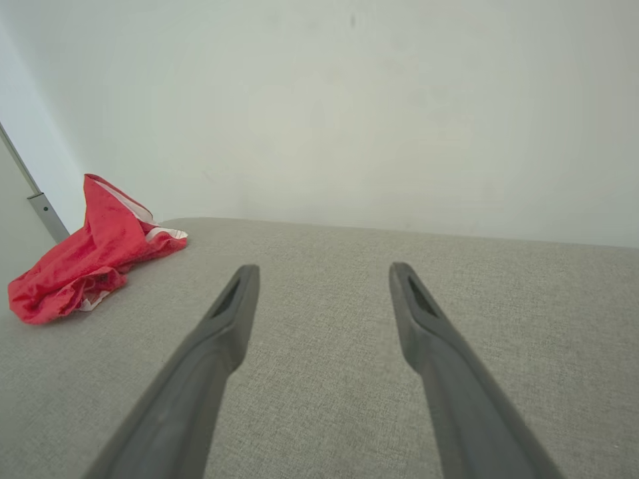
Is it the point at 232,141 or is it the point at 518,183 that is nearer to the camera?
the point at 518,183

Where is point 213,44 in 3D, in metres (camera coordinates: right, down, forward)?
(-0.184, -0.340, 0.599)

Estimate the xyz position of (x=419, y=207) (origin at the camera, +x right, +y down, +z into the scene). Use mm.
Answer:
(166, -52, 537)

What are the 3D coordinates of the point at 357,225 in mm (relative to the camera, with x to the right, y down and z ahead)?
(71, -25, 612)

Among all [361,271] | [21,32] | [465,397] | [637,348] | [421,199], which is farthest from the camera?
[21,32]

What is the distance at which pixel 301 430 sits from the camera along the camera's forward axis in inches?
7.20

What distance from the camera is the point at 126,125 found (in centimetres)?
81.1

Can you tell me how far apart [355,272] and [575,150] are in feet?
1.097

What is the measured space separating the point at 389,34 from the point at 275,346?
0.435 metres

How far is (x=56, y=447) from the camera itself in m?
0.216

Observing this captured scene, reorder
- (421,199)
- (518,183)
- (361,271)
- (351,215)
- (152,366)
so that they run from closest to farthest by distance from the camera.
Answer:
(152,366) < (361,271) < (518,183) < (421,199) < (351,215)

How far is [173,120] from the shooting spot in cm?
72.8

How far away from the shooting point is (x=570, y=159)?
0.406 m

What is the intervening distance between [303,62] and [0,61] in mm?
931

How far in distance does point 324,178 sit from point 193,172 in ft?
1.125

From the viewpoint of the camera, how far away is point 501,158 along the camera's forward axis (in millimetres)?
446

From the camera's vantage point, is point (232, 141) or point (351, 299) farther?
point (232, 141)

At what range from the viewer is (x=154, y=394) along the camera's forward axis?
63 mm

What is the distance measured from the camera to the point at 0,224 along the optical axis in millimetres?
907

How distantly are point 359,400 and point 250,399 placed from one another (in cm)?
7.3

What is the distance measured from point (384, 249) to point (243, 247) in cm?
17.8

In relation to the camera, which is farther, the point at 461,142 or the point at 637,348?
the point at 461,142

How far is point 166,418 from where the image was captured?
58 mm
